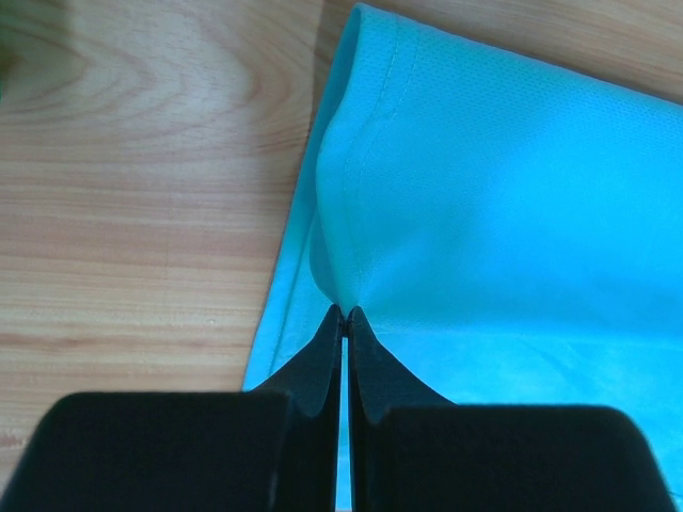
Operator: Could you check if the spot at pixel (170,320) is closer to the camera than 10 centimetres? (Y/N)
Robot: N
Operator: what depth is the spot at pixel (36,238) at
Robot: about 15.5 centimetres
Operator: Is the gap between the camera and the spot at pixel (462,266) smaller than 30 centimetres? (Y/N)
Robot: Y
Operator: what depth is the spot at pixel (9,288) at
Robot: about 16.7 centimetres
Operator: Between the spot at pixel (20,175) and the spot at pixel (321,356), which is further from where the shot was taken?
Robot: the spot at pixel (20,175)
